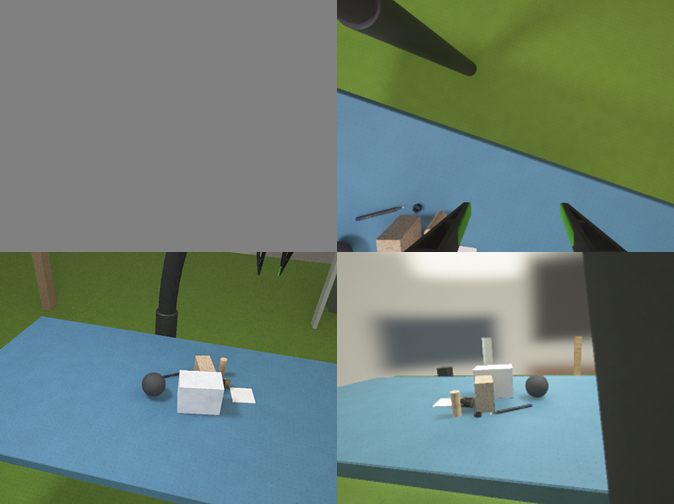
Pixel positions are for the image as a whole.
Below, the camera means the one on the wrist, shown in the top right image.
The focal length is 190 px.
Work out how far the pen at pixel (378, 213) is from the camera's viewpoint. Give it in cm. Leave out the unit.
41.9

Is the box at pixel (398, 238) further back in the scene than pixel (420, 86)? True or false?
false

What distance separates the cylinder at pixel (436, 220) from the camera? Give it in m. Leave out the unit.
0.388

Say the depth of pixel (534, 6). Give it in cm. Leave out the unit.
109.0

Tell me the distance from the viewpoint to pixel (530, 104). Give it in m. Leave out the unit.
1.177

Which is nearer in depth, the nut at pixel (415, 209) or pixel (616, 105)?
nut at pixel (415, 209)

